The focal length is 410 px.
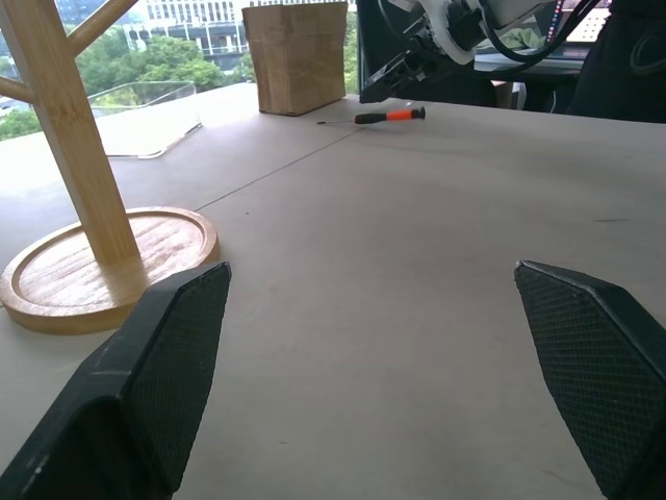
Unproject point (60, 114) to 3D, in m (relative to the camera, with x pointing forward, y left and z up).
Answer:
(0.195, 0.131, 0.066)

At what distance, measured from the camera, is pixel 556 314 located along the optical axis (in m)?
0.08

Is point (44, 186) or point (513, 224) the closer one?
point (513, 224)

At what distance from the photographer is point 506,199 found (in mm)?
318

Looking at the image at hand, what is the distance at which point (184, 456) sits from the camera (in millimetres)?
71

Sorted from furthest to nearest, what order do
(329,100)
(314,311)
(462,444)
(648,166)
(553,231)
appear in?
(329,100)
(648,166)
(553,231)
(314,311)
(462,444)

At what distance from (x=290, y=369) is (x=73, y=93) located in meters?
0.17

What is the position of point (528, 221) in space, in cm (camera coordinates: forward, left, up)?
(28.6, -13.6, 2.1)

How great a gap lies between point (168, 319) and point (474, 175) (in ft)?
1.12

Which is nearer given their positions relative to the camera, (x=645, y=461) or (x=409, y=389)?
(x=645, y=461)

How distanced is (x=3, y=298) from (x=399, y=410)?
0.21 m

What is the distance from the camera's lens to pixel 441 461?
0.14m

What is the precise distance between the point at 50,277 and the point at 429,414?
219 millimetres

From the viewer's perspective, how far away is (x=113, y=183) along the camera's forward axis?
22.7 centimetres

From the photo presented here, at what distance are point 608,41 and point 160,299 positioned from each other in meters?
0.88

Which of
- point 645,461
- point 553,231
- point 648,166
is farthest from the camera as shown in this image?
point 648,166

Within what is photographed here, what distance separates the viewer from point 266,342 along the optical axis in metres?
0.19

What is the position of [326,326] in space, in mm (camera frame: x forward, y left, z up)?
(199, 4, -37)

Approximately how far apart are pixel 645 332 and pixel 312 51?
580mm

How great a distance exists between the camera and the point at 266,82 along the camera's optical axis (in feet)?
1.85

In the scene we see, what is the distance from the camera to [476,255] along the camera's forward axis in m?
0.25

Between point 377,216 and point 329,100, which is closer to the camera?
point 377,216

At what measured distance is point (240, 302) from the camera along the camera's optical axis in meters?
0.22
